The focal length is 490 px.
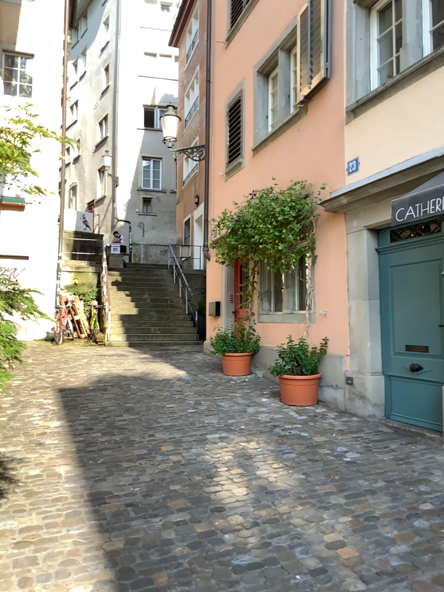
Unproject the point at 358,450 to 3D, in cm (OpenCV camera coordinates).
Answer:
(113, 131, 410)

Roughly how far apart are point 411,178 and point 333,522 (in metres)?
3.15

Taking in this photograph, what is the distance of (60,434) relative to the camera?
14.8ft

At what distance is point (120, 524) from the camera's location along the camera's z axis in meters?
2.85

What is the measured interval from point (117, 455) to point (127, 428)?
75 cm

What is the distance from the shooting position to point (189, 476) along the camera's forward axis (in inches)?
140

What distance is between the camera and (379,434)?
4566 millimetres

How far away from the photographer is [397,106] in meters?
4.81

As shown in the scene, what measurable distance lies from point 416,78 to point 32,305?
4232 millimetres

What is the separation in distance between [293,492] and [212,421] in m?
1.79

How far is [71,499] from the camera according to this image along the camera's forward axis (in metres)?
3.17

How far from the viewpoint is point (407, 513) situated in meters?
2.97

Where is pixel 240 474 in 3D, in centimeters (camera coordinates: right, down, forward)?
(13, 132, 360)

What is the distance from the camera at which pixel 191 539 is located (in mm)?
2697

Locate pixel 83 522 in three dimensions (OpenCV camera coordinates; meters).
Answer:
(-0.82, 1.34, 2.87)

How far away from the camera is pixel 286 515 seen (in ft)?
9.71
